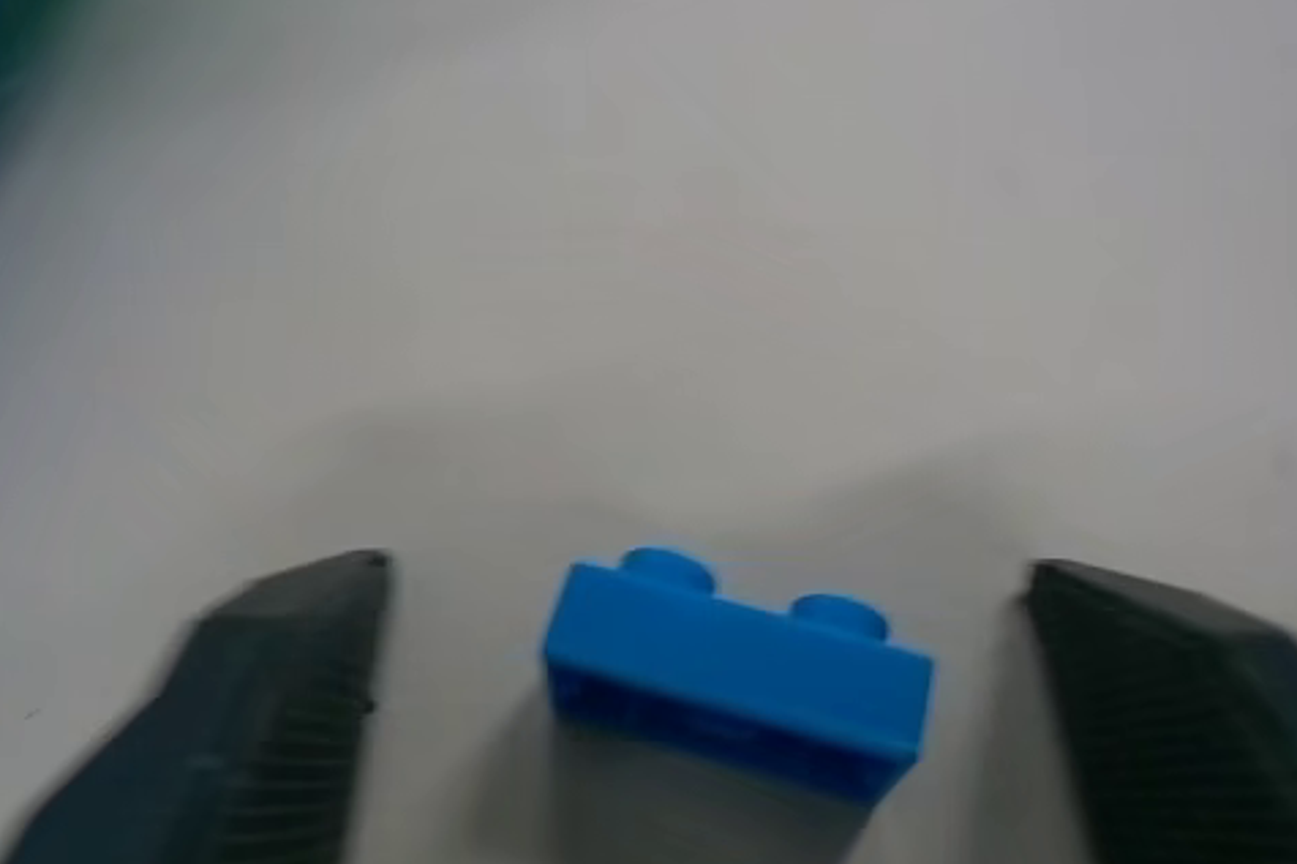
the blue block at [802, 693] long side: 30 mm
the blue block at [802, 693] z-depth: 85 mm
